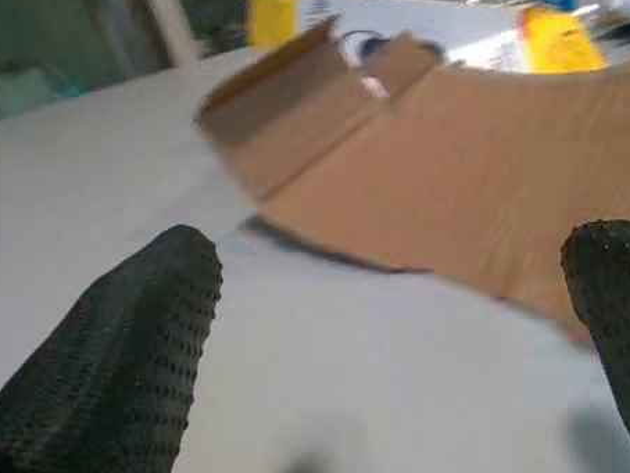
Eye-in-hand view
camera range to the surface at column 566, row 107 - 10 inches.
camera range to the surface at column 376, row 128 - 12 inches.
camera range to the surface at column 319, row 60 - 12 inches.
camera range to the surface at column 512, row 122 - 10 inches.
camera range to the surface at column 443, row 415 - 7 inches.
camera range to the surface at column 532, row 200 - 9 inches.
